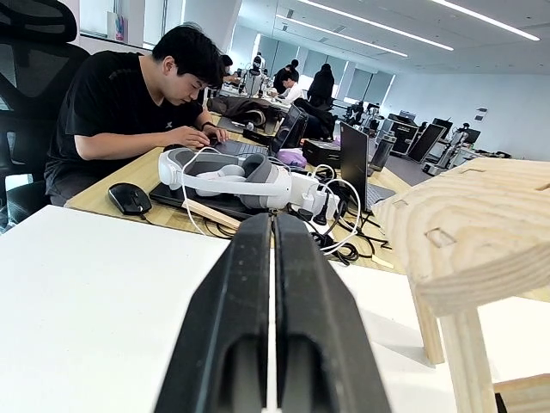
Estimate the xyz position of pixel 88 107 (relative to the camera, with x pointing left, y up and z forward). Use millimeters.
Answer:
(575, 328, 812)

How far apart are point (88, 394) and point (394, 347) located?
0.372 meters

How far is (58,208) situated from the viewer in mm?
454

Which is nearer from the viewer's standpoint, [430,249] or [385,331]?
[430,249]

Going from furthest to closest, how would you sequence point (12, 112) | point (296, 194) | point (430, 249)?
point (12, 112) > point (296, 194) > point (430, 249)

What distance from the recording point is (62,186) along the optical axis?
2.856 ft

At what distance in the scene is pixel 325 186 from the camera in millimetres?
644

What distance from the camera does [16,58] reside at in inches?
39.20

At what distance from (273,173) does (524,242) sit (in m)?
0.486

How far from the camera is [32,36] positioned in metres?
0.991

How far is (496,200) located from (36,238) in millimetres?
539

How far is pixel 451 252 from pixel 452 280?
0.019 meters

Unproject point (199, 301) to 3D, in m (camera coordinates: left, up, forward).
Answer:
(0.018, -0.021, 0.062)

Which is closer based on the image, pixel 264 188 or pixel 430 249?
pixel 430 249

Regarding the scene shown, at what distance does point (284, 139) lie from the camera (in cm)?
111.1

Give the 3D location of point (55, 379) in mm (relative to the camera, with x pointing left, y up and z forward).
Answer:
(201, -154, 239)

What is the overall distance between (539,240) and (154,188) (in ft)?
2.147

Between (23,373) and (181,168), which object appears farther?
(181,168)

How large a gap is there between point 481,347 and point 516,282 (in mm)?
78

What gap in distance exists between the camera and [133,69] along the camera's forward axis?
2.908 feet

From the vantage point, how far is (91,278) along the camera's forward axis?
1.140 ft

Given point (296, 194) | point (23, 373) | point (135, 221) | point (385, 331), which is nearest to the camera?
point (23, 373)

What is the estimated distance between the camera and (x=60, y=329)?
0.279m
